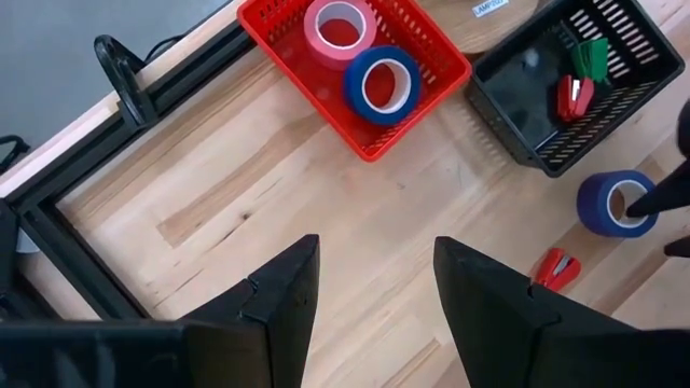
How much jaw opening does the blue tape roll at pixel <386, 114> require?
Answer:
65mm
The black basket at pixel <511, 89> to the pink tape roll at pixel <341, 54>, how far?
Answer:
165mm
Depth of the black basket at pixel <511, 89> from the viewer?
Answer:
329mm
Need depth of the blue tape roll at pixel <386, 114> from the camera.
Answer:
291mm
